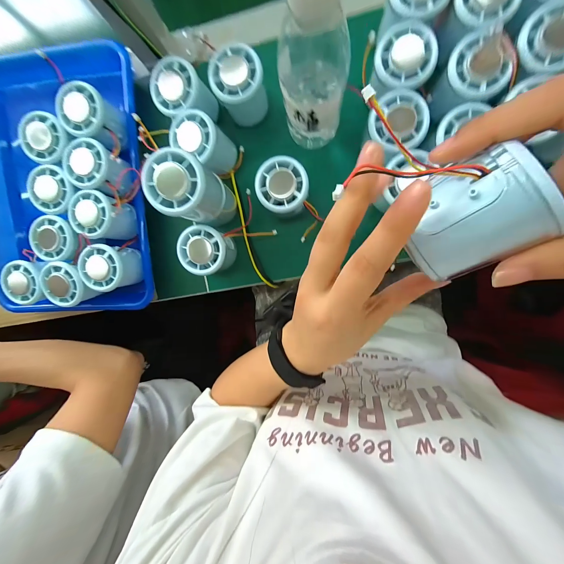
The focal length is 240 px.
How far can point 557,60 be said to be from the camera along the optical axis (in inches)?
8.64

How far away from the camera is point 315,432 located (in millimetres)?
232

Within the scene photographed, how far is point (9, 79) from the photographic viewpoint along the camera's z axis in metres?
0.348

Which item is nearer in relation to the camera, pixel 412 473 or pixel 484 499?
pixel 484 499

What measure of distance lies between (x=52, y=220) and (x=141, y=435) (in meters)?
0.344

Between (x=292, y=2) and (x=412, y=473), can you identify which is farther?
(x=412, y=473)

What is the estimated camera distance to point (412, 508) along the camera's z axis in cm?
16.3

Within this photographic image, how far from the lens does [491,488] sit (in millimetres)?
162

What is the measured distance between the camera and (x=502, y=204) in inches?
4.06

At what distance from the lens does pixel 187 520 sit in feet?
0.629

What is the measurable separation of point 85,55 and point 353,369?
1.878 ft

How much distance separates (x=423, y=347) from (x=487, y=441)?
0.658 ft

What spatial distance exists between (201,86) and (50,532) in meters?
0.454

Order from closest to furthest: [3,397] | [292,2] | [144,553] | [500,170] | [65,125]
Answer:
[500,170], [292,2], [144,553], [65,125], [3,397]

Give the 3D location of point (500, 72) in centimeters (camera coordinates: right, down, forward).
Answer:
(20.7, -19.8, 22.6)

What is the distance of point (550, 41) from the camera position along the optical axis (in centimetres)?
21.8

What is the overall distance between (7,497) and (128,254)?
0.247 m

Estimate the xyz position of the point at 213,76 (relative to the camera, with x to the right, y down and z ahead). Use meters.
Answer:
(-0.072, -0.217, 0.253)

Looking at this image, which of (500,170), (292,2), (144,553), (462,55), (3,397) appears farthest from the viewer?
(3,397)

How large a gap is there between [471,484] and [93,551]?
1.166 feet

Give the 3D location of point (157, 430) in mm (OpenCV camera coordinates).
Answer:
(-215, 256, 411)

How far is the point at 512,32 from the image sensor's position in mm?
225
